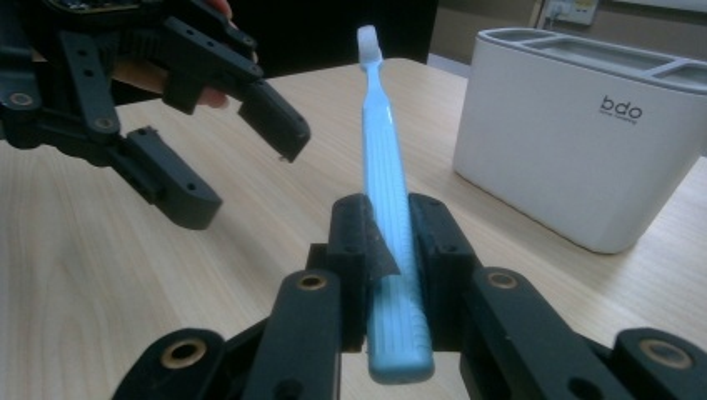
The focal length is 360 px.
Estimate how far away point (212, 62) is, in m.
0.177
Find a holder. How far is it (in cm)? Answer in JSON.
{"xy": [574, 140], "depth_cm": 22.0}
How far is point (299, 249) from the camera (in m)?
0.232
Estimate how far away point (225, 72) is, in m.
0.180
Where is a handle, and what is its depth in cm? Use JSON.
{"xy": [379, 140], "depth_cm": 10.8}
